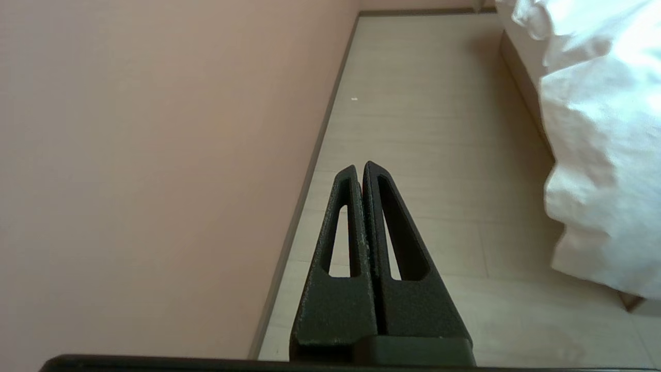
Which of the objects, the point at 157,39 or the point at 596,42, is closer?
the point at 157,39

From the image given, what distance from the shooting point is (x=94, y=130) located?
32.7 centimetres

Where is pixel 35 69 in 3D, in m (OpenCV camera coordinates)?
(-0.247, -0.100, 0.268)

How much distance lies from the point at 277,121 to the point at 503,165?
0.850 metres

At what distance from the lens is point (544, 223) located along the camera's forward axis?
3.378ft

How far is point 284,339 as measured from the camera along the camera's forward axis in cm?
83.2

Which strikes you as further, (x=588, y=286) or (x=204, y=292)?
(x=588, y=286)

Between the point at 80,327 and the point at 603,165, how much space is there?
27.44 inches

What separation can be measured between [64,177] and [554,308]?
1017 millimetres

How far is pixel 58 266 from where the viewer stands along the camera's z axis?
0.298 metres

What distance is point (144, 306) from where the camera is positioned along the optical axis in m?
0.413

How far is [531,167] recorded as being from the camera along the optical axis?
47.30 inches

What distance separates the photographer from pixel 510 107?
145.9 cm

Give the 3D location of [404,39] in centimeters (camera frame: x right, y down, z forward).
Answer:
(42.6, -95.3, 207.9)

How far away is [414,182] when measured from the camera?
121.2 cm

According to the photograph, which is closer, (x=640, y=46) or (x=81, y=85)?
(x=81, y=85)

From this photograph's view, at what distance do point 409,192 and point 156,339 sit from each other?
908 millimetres
